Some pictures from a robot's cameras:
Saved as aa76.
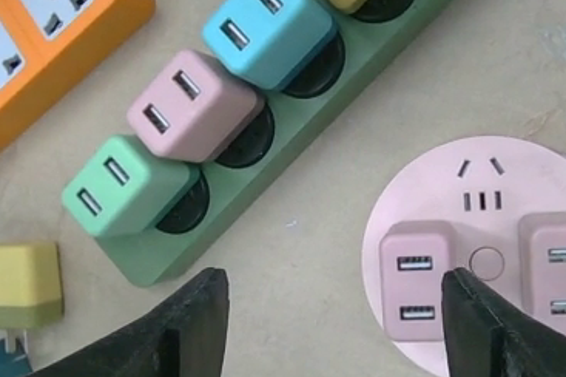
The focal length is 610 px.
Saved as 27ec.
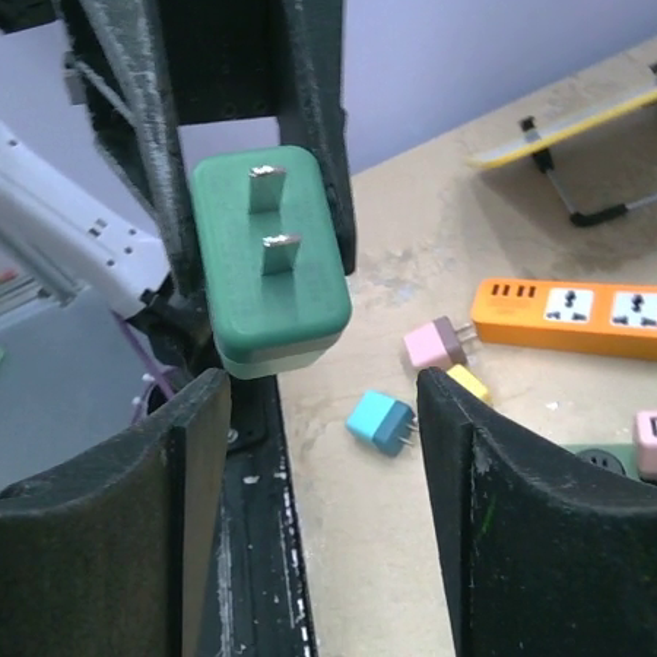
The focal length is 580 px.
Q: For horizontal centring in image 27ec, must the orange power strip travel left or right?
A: Left
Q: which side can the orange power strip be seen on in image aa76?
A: Left
